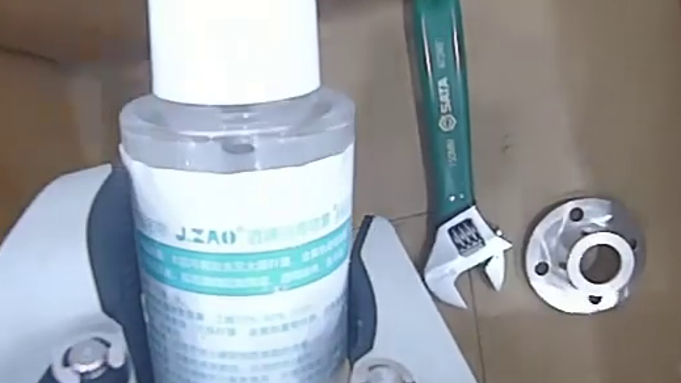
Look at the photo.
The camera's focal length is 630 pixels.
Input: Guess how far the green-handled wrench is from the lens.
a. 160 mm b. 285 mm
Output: b. 285 mm
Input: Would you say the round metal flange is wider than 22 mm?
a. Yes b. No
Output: a. Yes
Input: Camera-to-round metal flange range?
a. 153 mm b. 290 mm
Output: b. 290 mm
